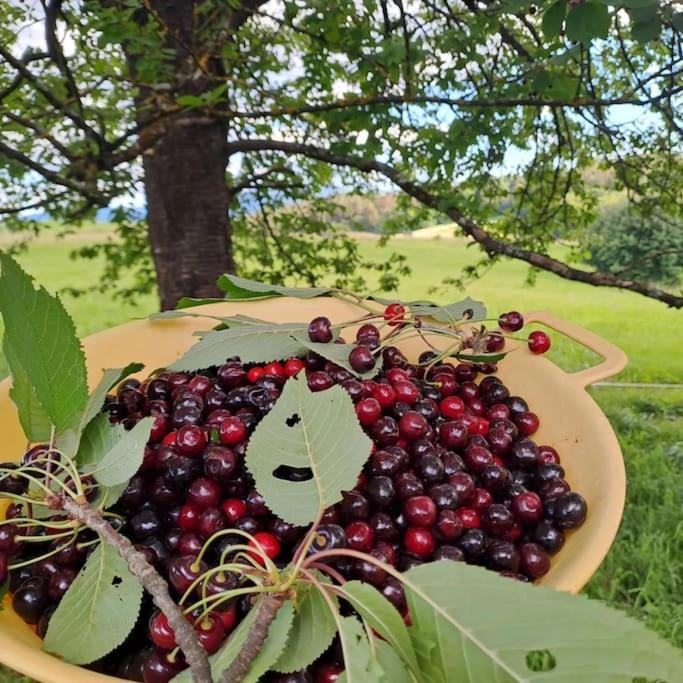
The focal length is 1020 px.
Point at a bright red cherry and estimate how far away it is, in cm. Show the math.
Pixel: (210, 632)
Opposite edges: (210, 612), (210, 654)
Size in pixels = 654 − 612 = 42 px
Physical size ≈ 2.0 cm
Depth = focal length × physical size / size in pixels = 1020 × 2.0 / 42 = 48.6 cm
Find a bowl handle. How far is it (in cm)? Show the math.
Pixel: (589, 342)
Opposite edges: (532, 311), (617, 372)
Size in pixels = √((617 − 532)² + (372 − 311)²) = 105 px
Physical size ≈ 7.2 cm
Depth = focal length × physical size / size in pixels = 1020 × 7.2 / 105 = 69.9 cm
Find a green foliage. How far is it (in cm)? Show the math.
Pixel: (307, 447)
Opposite edges: (285, 520), (327, 389)
Size in pixels = √((327 − 285)² + (520 − 389)²) = 138 px
Physical size ≈ 6.9 cm
Depth = focal length × physical size / size in pixels = 1020 × 6.9 / 138 = 51.0 cm
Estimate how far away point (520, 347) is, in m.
0.726
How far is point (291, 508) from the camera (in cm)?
49.4
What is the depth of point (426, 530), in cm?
54.5
